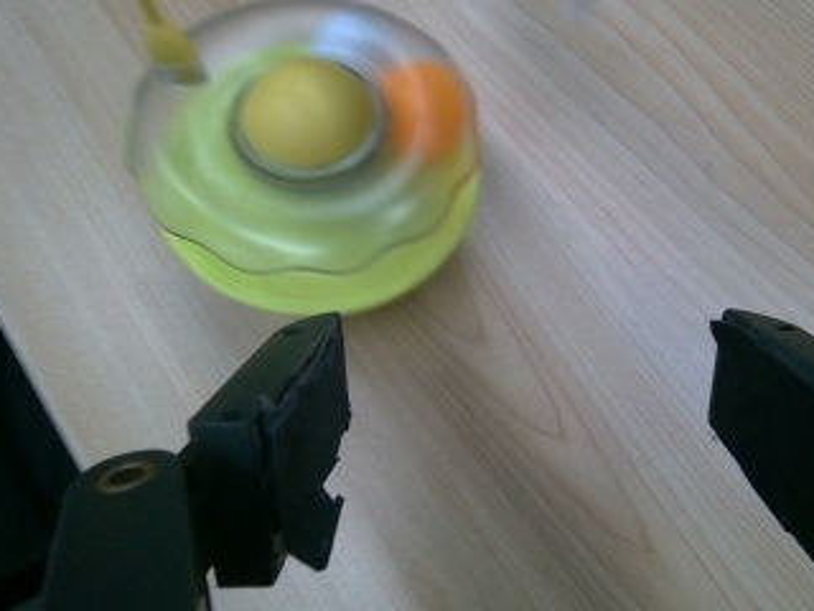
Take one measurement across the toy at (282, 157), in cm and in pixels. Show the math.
True size: about 8.6 cm
Endpoints: (128, 157), (476, 157)
Apparent size = 476 - 128 = 348 px
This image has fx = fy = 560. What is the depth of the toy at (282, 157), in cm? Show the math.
Distance from the camera = focal length * true size / apparent size = 560 * 8.6 / 348 = 13.8 cm
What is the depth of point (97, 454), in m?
0.166
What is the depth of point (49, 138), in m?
0.195
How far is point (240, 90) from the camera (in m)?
0.134
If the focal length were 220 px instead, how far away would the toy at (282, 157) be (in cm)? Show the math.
Distance from the camera = focal length * true size / apparent size = 220 * 8.6 / 348 = 5.4 cm
